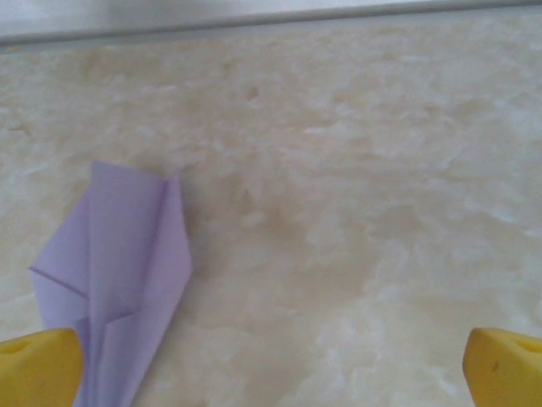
sensor-to-spot at (153, 160) distance ... 335mm
viewer distance to the spot at (383, 100) ... 338mm
camera depth of the spot at (528, 169) ... 287mm
camera range gap the spot at (101, 17) over the spot at (468, 229) ... 173mm
Distance (the spot at (448, 96), the spot at (148, 84)) ... 279mm
